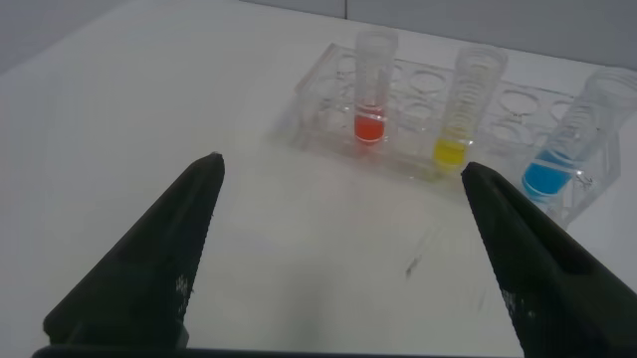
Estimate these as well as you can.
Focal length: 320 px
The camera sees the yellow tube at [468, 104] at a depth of 23.4cm.
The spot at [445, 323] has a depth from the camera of 22.6cm.
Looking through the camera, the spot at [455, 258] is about 25.4cm away.
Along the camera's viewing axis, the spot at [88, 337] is 6.0cm out.
